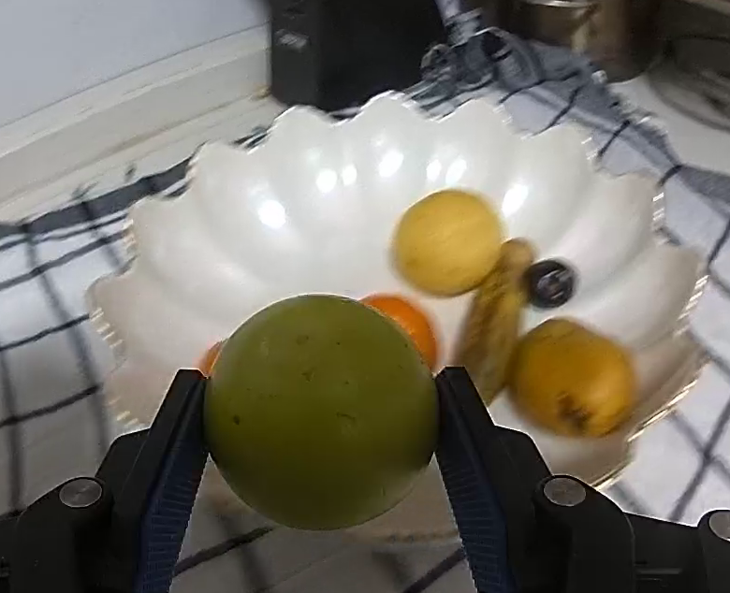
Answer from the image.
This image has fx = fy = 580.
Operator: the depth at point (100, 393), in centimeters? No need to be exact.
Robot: 29 cm
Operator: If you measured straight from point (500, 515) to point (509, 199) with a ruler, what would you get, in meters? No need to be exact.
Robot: 0.29 m
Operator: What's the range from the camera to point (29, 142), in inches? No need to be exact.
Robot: 17 in
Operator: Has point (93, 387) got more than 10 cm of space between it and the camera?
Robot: yes
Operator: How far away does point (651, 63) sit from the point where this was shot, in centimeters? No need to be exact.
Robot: 52 cm
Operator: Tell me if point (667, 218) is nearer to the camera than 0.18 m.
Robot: no
